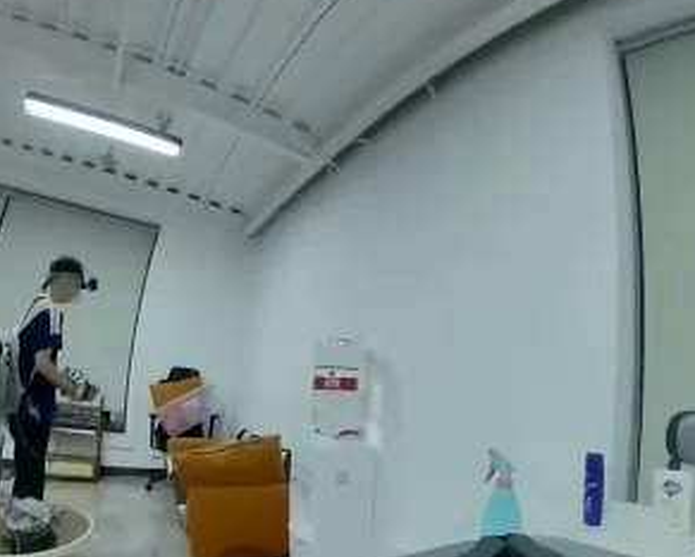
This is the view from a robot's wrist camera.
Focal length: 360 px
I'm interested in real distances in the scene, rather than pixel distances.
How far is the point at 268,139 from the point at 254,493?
approximately 2.24 m
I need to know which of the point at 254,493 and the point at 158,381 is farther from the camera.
the point at 158,381
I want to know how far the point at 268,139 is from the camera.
approximately 2.70 m
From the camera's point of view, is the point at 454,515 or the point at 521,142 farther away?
the point at 521,142
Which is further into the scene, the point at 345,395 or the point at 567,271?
the point at 345,395
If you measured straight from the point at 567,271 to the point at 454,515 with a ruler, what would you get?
approximately 0.89 m
